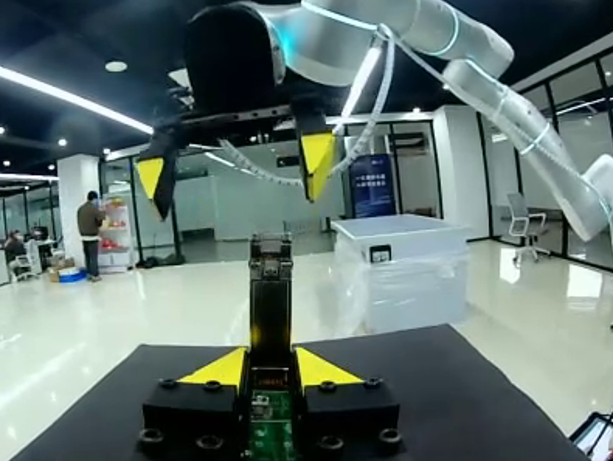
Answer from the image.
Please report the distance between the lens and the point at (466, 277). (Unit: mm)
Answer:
2374
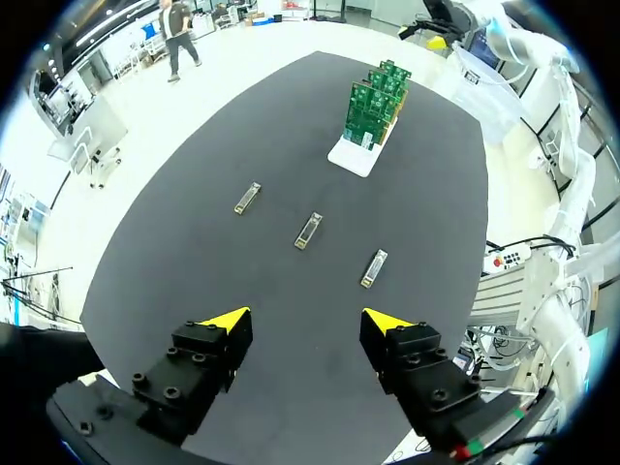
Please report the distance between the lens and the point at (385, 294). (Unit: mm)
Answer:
270
